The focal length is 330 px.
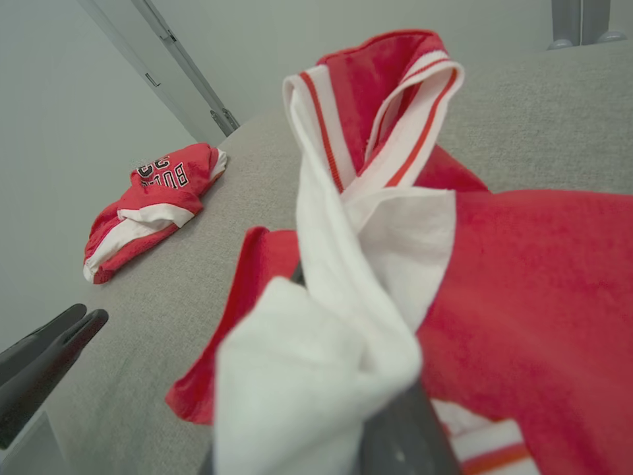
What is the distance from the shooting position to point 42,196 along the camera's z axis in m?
0.689

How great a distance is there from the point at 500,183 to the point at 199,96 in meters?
1.085

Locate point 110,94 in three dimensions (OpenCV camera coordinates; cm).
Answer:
(-47.2, -32.9, 73.3)

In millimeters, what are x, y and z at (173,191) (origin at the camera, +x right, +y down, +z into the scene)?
(-148, -48, 337)

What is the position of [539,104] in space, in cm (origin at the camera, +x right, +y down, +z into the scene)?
(16.1, -9.6, 23.0)

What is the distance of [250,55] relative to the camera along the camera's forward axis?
0.885 m

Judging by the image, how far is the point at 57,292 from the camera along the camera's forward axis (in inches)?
29.45

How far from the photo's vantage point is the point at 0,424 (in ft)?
0.519

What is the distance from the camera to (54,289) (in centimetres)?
74.1

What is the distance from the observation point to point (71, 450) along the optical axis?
245mm

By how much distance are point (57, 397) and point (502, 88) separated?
0.479 metres

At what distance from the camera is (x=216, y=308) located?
0.244 meters

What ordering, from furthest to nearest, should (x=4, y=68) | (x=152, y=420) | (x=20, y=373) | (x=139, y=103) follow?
(x=139, y=103) → (x=4, y=68) → (x=152, y=420) → (x=20, y=373)

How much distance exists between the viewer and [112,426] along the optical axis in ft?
0.759

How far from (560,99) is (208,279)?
11.74 inches

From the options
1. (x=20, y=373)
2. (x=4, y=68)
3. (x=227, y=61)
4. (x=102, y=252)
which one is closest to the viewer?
(x=20, y=373)

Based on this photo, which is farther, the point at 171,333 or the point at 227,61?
the point at 227,61

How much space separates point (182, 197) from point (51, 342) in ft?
0.575

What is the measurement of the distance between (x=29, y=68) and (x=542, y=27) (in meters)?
0.953

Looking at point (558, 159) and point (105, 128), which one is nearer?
point (558, 159)

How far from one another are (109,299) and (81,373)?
7.7 centimetres

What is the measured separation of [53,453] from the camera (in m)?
0.261

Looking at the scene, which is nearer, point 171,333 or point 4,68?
point 171,333
